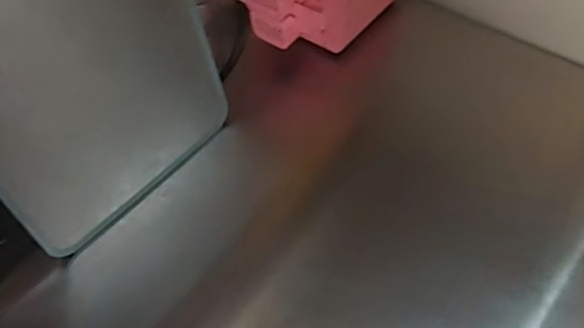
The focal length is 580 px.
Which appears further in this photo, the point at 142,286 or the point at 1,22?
the point at 142,286

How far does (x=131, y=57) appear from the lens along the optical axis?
2.192ft

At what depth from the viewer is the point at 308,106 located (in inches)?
36.25

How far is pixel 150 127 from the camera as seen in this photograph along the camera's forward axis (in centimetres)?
72.8

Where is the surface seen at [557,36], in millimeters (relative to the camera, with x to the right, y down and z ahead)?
(452, -219, 984)

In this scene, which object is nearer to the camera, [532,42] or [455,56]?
[532,42]

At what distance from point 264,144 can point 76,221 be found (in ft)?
1.136

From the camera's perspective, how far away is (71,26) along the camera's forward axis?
593 millimetres

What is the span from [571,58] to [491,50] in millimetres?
165

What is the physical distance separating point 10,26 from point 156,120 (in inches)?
8.89

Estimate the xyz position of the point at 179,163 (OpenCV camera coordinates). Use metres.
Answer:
(-0.152, -0.002, 0.783)

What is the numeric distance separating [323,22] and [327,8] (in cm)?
2.0

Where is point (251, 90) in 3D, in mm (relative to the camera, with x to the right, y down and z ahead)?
(-64, -114, 892)

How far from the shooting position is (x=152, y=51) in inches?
26.99

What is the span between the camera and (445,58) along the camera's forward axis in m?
1.184

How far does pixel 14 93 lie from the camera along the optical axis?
57.2cm

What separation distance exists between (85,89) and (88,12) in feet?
0.284

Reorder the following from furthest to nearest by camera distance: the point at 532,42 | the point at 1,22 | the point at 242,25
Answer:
the point at 532,42
the point at 242,25
the point at 1,22

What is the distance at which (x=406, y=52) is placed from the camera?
4.048 ft

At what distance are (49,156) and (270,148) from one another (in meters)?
0.395

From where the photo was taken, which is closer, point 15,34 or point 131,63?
point 15,34

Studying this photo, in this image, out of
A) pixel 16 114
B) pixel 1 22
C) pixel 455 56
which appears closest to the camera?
pixel 1 22

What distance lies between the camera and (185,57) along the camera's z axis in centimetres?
72.1
